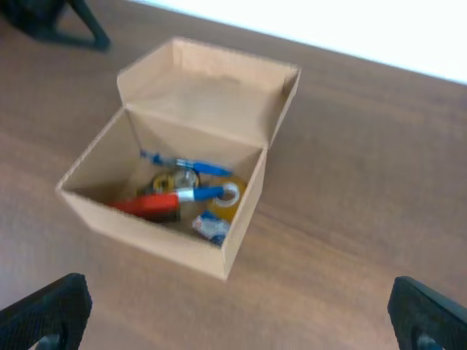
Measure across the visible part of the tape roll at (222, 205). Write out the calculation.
Real size ≈ 6.1 cm
Edges: (218, 217), (235, 177)
Apparent size = √((235 − 218)² + (217 − 177)²) = 43 px
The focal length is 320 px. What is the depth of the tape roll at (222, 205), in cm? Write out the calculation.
Distance = focal length × real size / apparent size = 320 × 6.1 / 43 = 45.4 cm
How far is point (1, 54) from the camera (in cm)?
61.2
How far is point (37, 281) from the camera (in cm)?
37.4
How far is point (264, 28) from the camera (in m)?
0.673
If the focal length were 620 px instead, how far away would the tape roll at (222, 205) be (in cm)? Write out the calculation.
Distance = focal length × real size / apparent size = 620 × 6.1 / 43 = 88.0 cm
